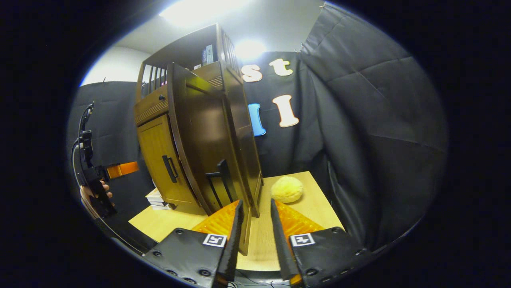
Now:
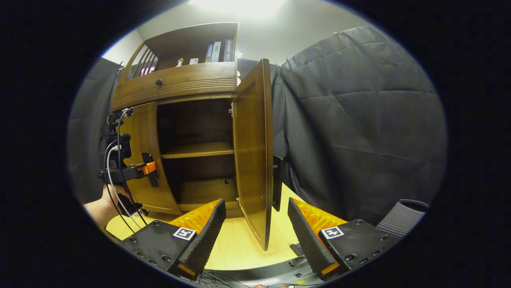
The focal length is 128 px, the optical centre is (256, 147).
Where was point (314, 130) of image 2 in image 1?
[348, 116]
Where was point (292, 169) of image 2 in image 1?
[330, 162]
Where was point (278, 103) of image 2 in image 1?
[308, 90]
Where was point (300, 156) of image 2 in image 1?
[337, 148]
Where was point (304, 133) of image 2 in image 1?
[339, 121]
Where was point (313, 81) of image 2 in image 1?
[333, 60]
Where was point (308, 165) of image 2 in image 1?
[346, 159]
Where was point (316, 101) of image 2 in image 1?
[342, 81]
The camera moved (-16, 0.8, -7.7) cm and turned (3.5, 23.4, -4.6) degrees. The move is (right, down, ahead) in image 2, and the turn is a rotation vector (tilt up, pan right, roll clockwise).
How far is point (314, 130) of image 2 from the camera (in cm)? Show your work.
Same point in image 1: (348, 116)
Lens distortion: too large to triangulate
Depth ≈ 94.3 cm
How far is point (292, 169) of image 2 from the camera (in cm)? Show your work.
Same point in image 1: (330, 162)
Lens distortion: too large to triangulate
Depth ≈ 120.5 cm
